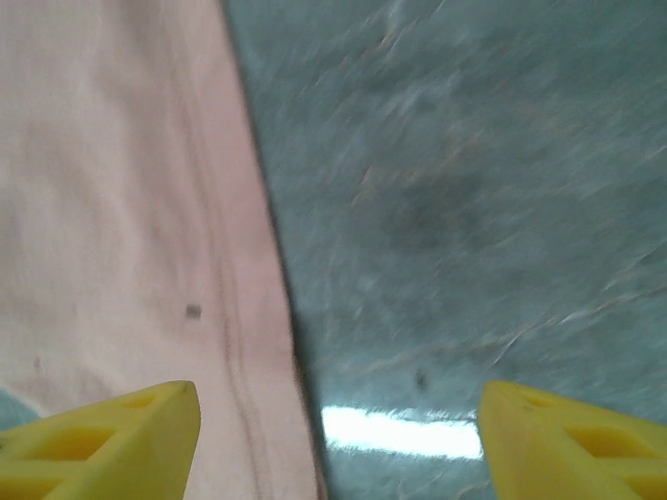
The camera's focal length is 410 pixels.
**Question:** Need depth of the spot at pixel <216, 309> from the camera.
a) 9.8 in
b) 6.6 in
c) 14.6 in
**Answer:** b

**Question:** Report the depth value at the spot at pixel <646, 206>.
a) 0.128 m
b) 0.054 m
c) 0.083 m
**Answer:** a

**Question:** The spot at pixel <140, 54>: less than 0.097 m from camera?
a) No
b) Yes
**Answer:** a

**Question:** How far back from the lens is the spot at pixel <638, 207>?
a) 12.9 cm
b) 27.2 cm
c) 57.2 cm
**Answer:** a

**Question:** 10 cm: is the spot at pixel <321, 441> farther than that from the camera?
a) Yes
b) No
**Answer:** a

